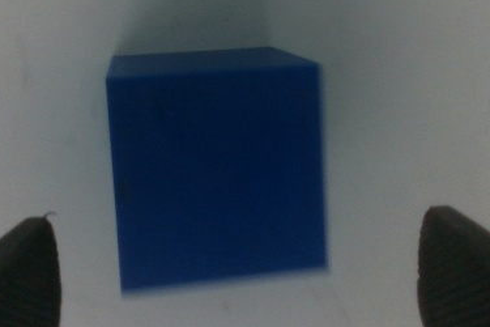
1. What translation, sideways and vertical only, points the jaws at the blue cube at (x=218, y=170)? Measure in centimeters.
That's 0.4 cm left and 0.8 cm up.
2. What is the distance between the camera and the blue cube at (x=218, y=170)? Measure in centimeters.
It's roughly 13.7 cm from the lens.
